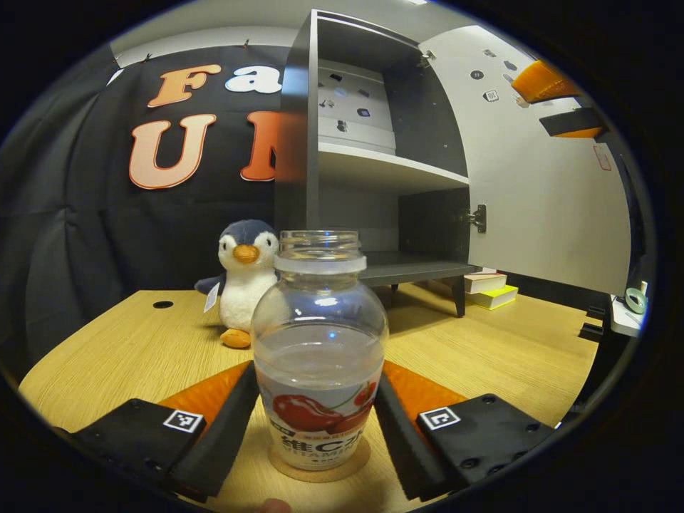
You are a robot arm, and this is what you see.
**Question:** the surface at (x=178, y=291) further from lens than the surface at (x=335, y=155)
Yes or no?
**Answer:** Yes

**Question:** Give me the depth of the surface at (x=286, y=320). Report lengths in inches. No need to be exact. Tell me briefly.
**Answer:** Roughly 4in from the viewpoint.

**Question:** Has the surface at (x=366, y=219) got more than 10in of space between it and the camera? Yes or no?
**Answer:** Yes

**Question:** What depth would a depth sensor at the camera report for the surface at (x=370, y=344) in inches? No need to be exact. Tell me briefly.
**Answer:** It's about 4in away.

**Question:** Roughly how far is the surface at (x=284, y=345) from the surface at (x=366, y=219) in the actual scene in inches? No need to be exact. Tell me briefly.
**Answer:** I'd say 21in.

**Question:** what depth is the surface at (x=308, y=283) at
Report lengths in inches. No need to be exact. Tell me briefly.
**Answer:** Close to 4in.

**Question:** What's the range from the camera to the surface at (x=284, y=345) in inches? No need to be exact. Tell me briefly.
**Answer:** Its depth is about 4in.

